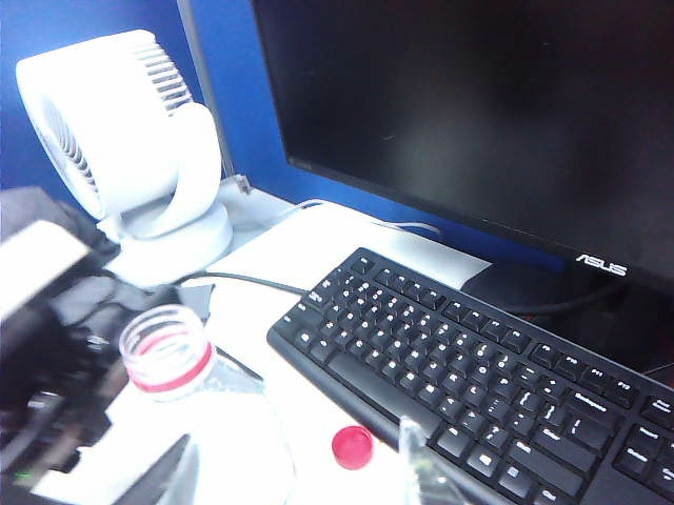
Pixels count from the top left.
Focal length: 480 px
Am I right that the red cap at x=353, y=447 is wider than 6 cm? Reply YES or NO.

NO

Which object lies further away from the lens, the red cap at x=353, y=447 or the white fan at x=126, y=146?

The white fan

